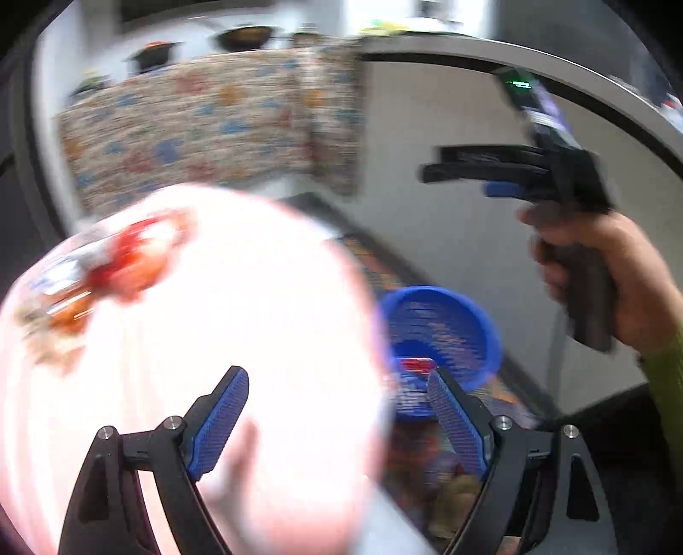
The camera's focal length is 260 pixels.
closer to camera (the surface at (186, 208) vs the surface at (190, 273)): The surface at (190, 273)
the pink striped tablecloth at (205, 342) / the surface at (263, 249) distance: 11.5 cm
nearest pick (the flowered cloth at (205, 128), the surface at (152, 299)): The surface at (152, 299)
